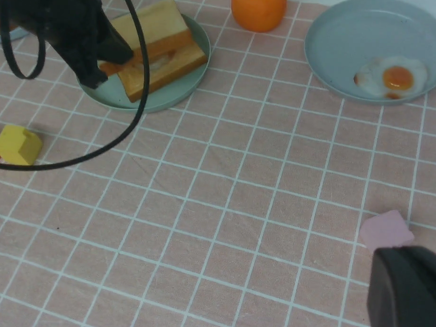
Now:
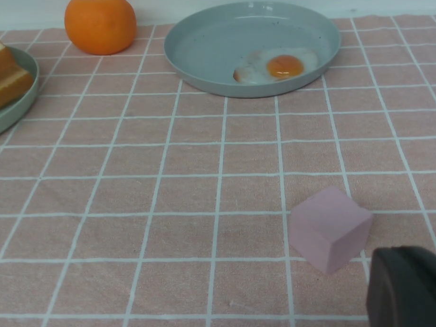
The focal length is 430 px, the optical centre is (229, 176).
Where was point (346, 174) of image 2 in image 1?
[414, 190]
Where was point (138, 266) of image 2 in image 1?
[264, 224]
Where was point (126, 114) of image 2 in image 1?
[267, 99]
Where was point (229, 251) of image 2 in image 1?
[320, 228]
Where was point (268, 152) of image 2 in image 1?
[363, 158]
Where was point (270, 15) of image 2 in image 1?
[401, 15]
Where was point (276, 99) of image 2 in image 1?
[382, 108]
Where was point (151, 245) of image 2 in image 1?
[273, 212]
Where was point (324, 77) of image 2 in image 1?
[427, 94]
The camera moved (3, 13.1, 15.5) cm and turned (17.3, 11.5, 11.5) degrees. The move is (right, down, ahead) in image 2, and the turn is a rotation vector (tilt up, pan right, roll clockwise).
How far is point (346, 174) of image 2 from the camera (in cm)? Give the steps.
Match in image 1: (414, 190)
Lens distortion: small
Corrected for the turn = (414, 190) rotated by (-17.3, -11.5, -11.5) degrees = (336, 291)
Disparity in y = 291 − 174 = 117 px
Pixels from centre = 291 − 176 = 115 px
Depth = (focal length × move down − pixels from centre × move ahead) ÷ disparity = (430 × 13.1 − 115 × 15.5) ÷ 117 = (5633 − 1782.5) ÷ 117 = 3850.5 ÷ 117 = 32.9 cm
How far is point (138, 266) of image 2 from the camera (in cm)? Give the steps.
Match in image 1: (264, 224)
Lens distortion: small
Corrected for the turn = (264, 224) rotated by (-17.3, -11.5, -11.5) degrees = (200, 364)
Disparity in y = 364 − 266 = 98 px
Pixels from centre = 364 − 176 = 188 px
Depth = (focal length × move down − pixels from centre × move ahead) ÷ disparity = (430 × 13.1 − 188 × 15.5) ÷ 98 = (5633 − 2914) ÷ 98 = 2719 ÷ 98 = 27.7 cm
